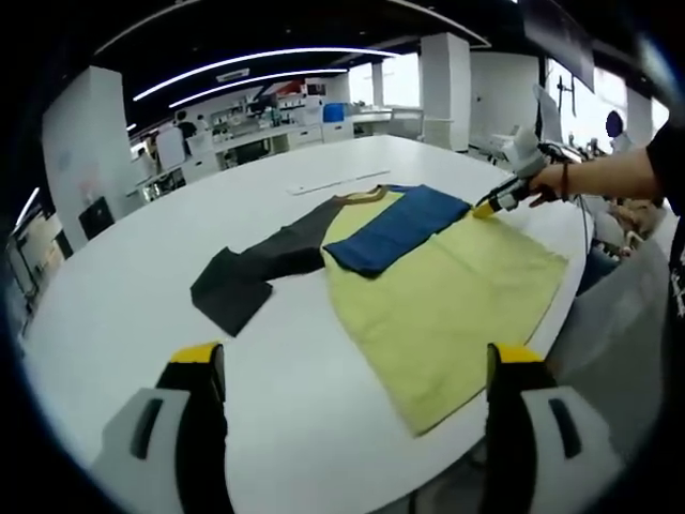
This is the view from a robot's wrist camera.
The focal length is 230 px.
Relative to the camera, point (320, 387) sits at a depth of 0.186 m.
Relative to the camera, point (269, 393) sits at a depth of 0.179 m.
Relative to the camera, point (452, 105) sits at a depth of 3.238 m.
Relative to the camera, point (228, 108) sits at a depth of 4.651 m.
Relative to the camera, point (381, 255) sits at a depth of 0.326 m.
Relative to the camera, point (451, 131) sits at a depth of 3.529 m.
